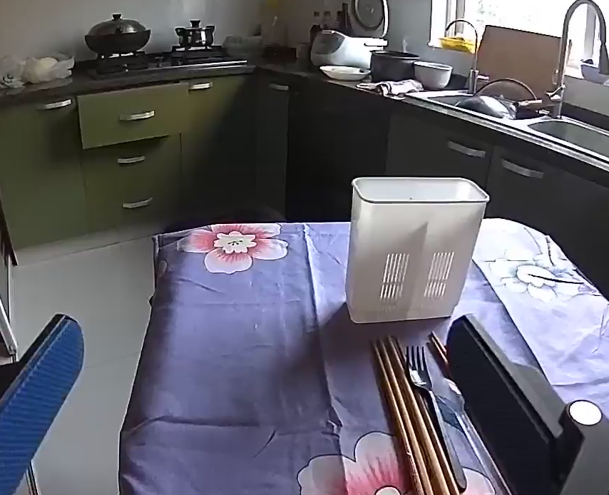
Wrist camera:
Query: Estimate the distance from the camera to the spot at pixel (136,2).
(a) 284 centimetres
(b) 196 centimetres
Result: (b) 196 centimetres
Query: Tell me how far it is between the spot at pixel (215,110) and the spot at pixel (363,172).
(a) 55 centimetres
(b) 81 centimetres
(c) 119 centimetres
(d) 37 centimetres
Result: (b) 81 centimetres
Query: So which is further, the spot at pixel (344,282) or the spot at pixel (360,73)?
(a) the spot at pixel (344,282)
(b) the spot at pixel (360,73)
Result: (b) the spot at pixel (360,73)
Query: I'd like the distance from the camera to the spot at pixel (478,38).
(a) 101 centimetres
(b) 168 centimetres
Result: (b) 168 centimetres
